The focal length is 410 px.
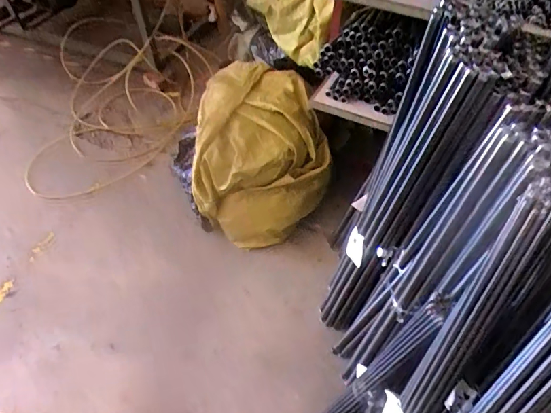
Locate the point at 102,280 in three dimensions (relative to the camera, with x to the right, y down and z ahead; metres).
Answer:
(-0.585, 0.250, 1.407)

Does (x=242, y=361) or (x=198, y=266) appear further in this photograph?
(x=198, y=266)

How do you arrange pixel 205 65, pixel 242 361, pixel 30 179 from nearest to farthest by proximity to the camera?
pixel 242 361, pixel 30 179, pixel 205 65

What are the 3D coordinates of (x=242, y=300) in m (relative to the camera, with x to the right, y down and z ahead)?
(-0.109, 0.315, 1.387)

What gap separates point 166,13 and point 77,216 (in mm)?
1170

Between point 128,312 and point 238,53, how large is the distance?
1281 millimetres

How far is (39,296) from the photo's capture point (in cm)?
137.3

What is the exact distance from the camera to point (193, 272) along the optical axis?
1422 millimetres

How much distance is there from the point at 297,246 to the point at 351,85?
0.58 m

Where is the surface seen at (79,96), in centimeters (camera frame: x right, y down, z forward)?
(-95.4, -53.5, 202.2)

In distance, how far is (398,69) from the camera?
3.694 feet

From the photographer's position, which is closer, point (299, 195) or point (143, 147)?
point (299, 195)

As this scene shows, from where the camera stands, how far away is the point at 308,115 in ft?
4.74

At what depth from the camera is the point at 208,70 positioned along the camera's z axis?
2.20 m

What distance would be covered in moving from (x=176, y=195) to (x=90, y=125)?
544 millimetres

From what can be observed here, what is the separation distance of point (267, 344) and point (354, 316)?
12.08 inches

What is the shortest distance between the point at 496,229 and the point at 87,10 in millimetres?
1812

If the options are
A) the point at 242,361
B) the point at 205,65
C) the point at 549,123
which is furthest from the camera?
the point at 205,65

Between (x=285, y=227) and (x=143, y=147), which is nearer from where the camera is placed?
(x=285, y=227)

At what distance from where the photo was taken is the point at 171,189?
1.60m

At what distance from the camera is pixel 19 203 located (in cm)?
161.9

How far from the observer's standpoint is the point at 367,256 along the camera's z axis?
108.1cm

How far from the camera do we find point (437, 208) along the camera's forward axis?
907 mm
